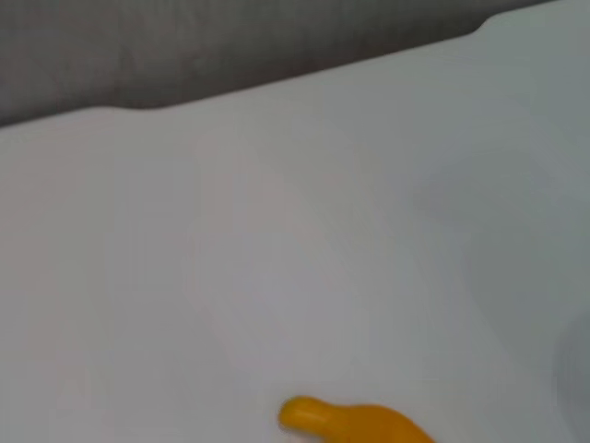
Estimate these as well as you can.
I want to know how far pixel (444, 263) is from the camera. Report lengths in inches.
Roughly 13.9 inches

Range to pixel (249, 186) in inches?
Roughly 15.7 inches

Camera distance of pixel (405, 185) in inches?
Roughly 15.6 inches

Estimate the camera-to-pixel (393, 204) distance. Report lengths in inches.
Roughly 15.2 inches

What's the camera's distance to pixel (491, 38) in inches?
Roughly 19.3 inches

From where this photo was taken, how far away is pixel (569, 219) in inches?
Roughly 14.5 inches

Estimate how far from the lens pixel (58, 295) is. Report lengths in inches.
Roughly 13.5 inches

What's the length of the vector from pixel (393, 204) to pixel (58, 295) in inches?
Roughly 8.8 inches

